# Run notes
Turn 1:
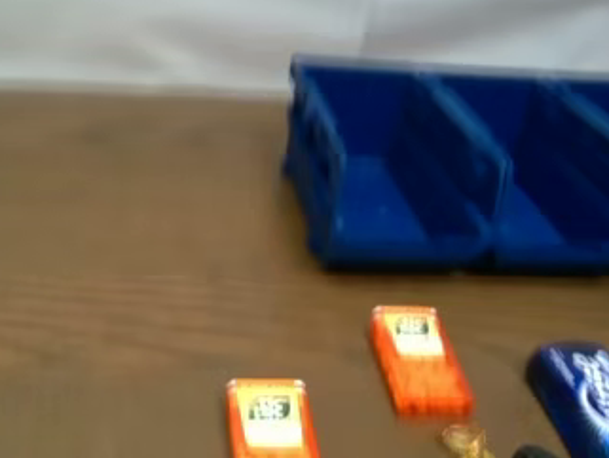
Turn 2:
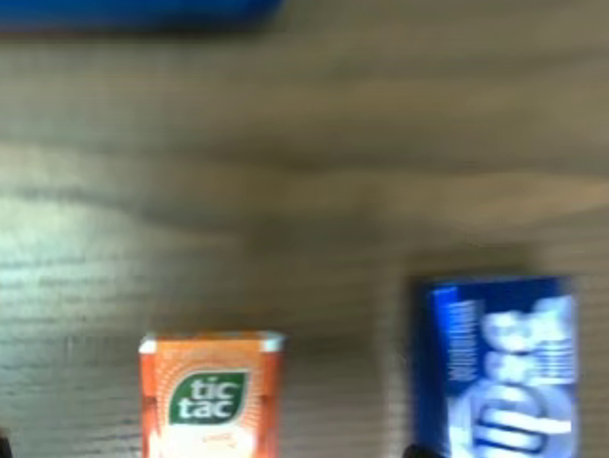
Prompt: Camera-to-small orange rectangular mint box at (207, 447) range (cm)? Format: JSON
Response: {"estimate_cm": 16.4}

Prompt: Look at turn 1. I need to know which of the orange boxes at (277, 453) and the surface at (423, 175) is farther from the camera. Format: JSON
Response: {"estimate": "surface at (423, 175)"}

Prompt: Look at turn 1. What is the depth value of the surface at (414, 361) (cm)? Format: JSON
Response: {"estimate_cm": 33.1}

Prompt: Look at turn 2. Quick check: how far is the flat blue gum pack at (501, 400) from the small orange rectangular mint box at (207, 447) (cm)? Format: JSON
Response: {"estimate_cm": 8.2}

